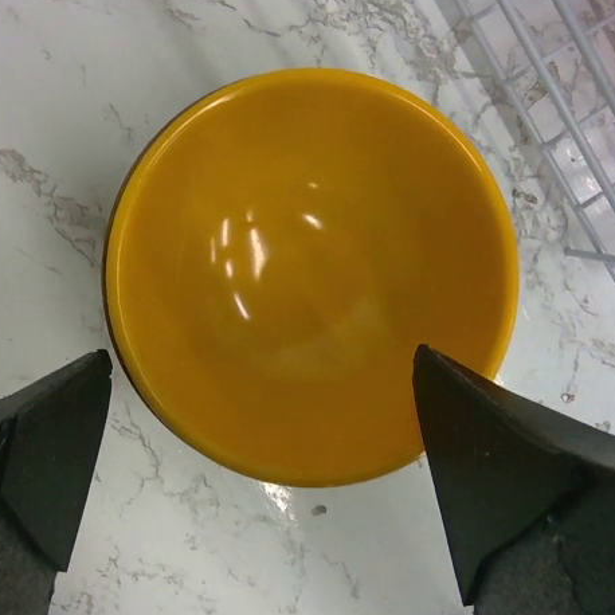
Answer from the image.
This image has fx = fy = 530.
Tell me the sideways offset of the dish rack located at column 586, row 62 relative to the end effector. 0.145 m right
Tell me the sideways offset of the yellow bowl located at column 310, row 227 relative to the end effector. 0.016 m right
How far is the dish rack located at column 586, row 62 from me, looking through this camera? 0.233 m
How far forward is the yellow bowl located at column 310, row 227, measured from the fingertips along where the gripper points? 0.044 m
